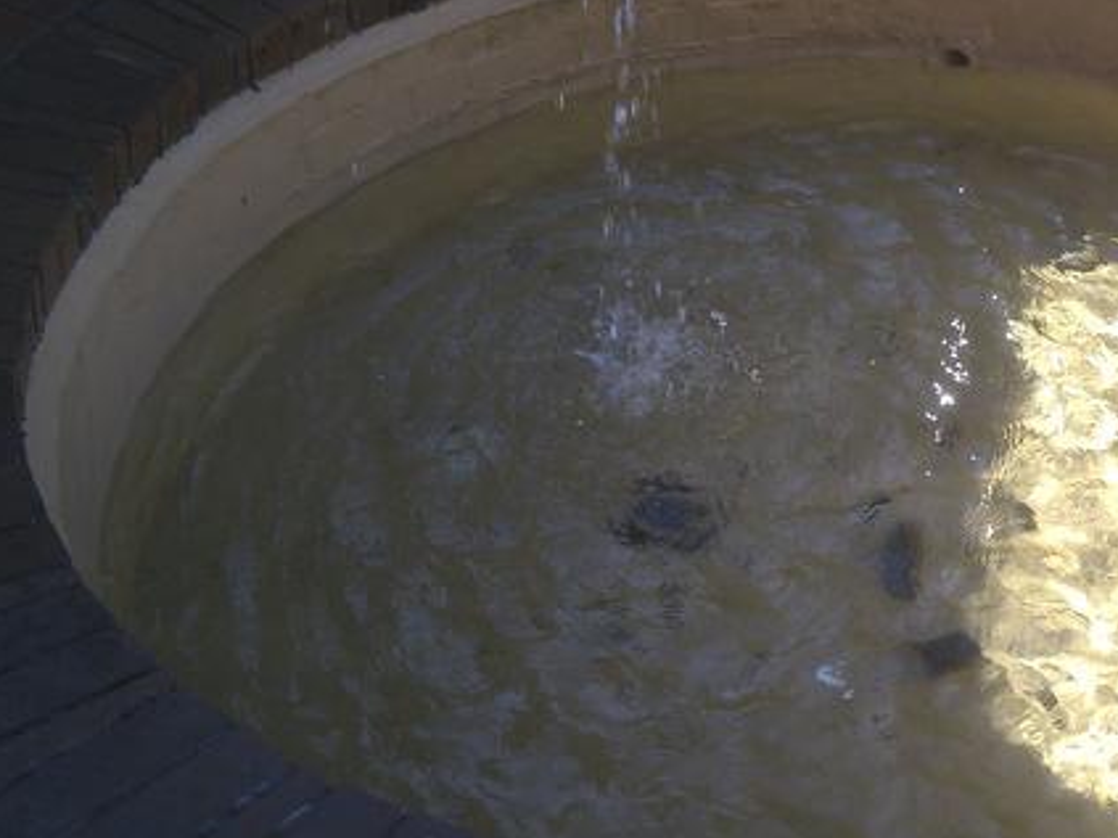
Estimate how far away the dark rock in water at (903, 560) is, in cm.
329.3
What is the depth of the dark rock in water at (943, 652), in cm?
314.1
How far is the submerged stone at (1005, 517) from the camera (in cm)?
337.9
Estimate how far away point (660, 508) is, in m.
3.367
